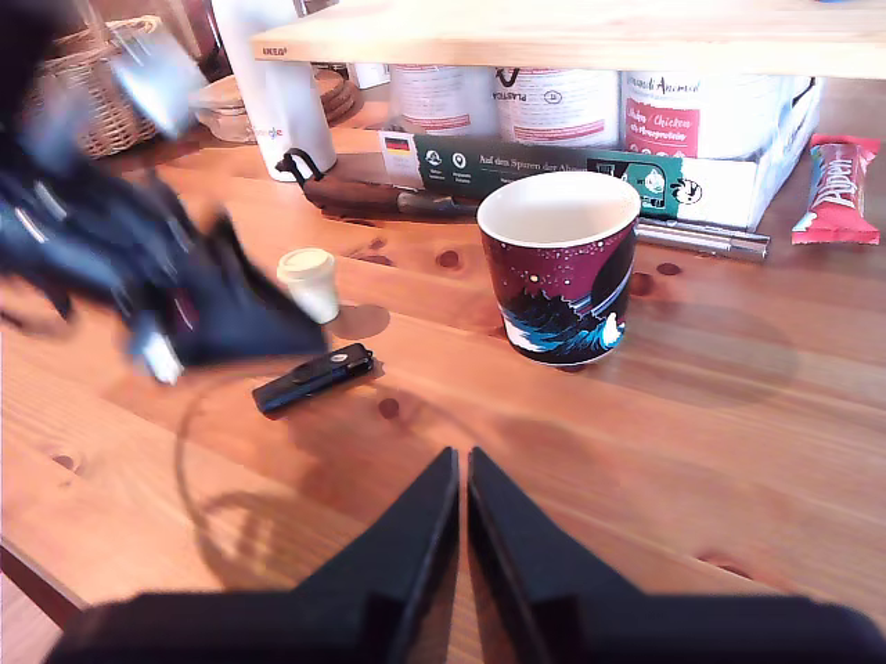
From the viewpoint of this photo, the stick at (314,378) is 36.4 cm away.
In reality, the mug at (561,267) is 7.5 cm wide.
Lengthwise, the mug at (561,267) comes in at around 11.0 cm.
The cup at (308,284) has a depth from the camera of 40.3 cm.
